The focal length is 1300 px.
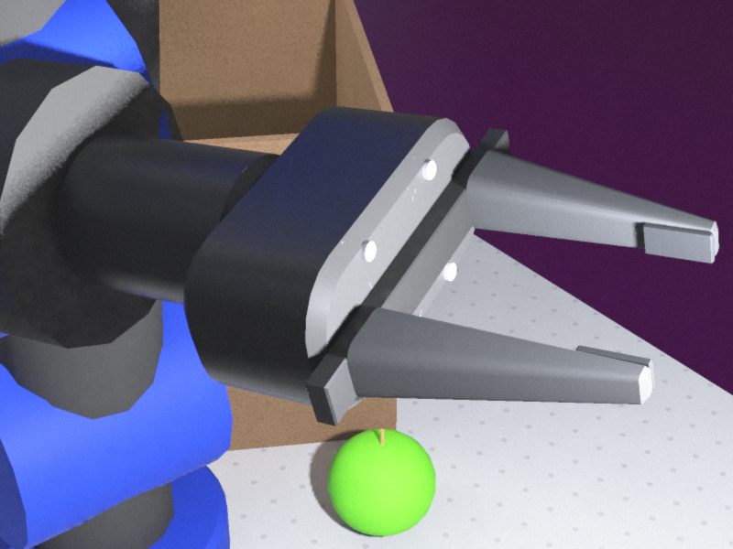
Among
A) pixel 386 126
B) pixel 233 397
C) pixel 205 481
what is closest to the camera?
pixel 386 126

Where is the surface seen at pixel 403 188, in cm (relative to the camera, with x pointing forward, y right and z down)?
(32.4, 0.9, -2.1)

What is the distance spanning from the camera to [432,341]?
296 millimetres

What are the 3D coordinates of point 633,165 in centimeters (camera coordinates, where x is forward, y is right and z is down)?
(315.0, 64.8, -26.6)

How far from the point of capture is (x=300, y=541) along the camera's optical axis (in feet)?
2.506

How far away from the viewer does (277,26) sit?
94.9 cm

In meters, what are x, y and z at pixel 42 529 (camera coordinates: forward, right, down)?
(0.643, -0.160, 0.126)

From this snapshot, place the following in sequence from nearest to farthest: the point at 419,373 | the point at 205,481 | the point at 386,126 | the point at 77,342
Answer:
the point at 419,373 < the point at 386,126 < the point at 77,342 < the point at 205,481

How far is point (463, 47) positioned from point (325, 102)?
283.1cm

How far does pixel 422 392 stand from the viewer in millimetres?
299

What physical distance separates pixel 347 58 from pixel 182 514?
1.117 feet

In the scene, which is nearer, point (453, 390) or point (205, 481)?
point (453, 390)

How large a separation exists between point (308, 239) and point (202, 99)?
2.239ft

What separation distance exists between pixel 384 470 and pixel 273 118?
13.87 inches

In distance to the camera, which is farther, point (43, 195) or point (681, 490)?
point (681, 490)

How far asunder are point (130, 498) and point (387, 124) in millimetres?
397

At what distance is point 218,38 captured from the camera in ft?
3.110

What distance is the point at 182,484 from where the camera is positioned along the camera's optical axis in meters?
0.754

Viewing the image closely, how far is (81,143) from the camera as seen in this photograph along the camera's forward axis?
1.206ft

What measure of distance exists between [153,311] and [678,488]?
1.184 feet

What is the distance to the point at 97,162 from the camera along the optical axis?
0.358 meters

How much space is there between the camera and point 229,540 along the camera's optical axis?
2.469 ft

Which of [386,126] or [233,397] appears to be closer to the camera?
[386,126]
